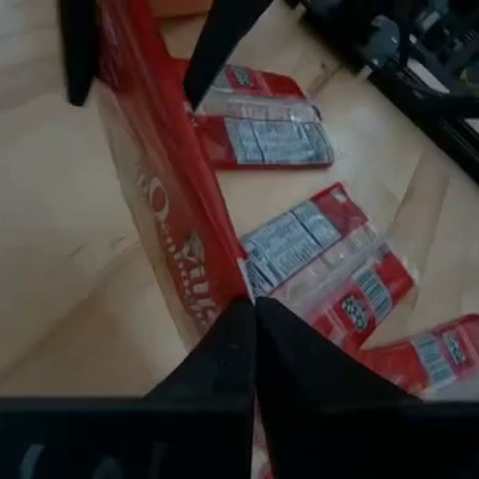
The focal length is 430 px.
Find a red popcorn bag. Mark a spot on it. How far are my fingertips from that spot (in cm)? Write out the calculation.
Where the fingertips would meet: at (258, 318), depth ~ 11.0 cm
Red popcorn bag: at (323, 265), depth ~ 29.3 cm
Ahead = object depth - fingertip depth = 29.3 - 11.0 = 18.3 cm
Right of the fingertips ~ 6.2 cm
Down from the fingertips ~ -0.4 cm
Distance = sqrt(ahead**2 + right**2 + down**2) = sqrt(18.3**2 + 6.2**2 + (-0.4)**2) = 19.3 cm
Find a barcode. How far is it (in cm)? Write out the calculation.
Pixel: (426, 345)
Edge pixels: (422, 336), (444, 382)
Size in the image = sqrt((444 - 422)**2 + (382 - 336)**2) = 51 px
Physical size ~ 3.4 cm
Distance = focal length * physical size / size in the image = 430 * 3.4 / 51 = 28.7 cm
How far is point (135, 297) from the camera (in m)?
0.231
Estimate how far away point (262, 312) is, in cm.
9.4
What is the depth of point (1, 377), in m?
0.183
